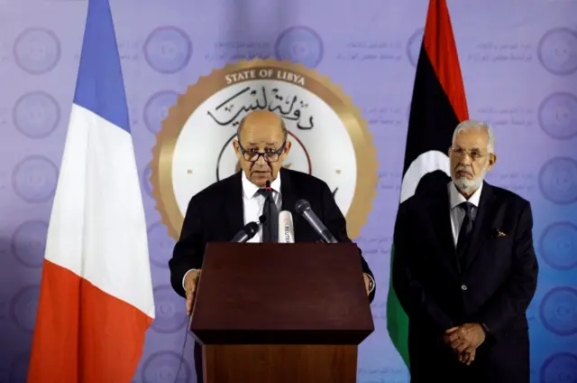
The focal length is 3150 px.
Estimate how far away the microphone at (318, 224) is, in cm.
989.9
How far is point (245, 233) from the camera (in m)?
9.897
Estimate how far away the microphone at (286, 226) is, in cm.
996.3
